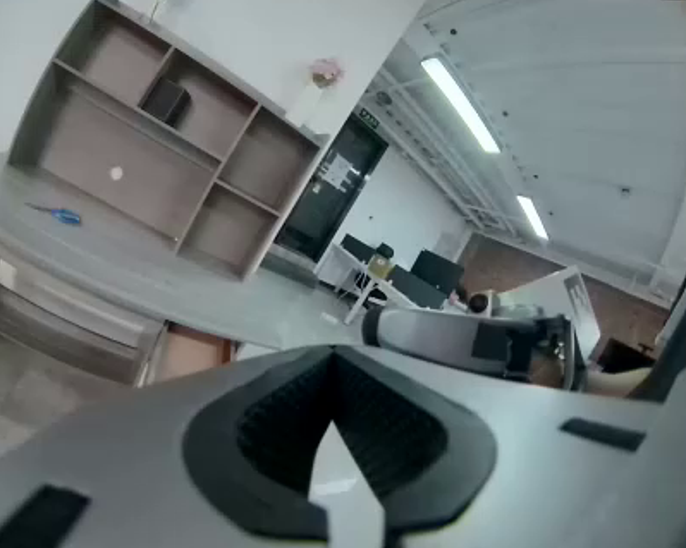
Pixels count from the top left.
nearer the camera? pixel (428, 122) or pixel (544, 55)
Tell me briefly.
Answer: Depth-wise, of pixel (428, 122) and pixel (544, 55), the nearer is pixel (544, 55).
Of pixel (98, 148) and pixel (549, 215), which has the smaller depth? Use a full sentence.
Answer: Measured from the camera, the closer of pixel (98, 148) and pixel (549, 215) is pixel (98, 148).
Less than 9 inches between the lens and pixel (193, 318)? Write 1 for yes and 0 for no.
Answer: 0
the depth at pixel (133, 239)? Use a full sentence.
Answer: From the viewpoint of this photo, pixel (133, 239) is 22.3 inches away.
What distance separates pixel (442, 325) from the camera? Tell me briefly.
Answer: The image puts pixel (442, 325) at a depth of 5.0 inches.
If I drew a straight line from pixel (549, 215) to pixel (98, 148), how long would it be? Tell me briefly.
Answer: The 3D distance between pixel (549, 215) and pixel (98, 148) comes to 185.7 inches.
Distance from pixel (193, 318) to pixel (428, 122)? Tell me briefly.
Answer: The distance separating pixel (428, 122) and pixel (193, 318) is roughly 121.0 inches.
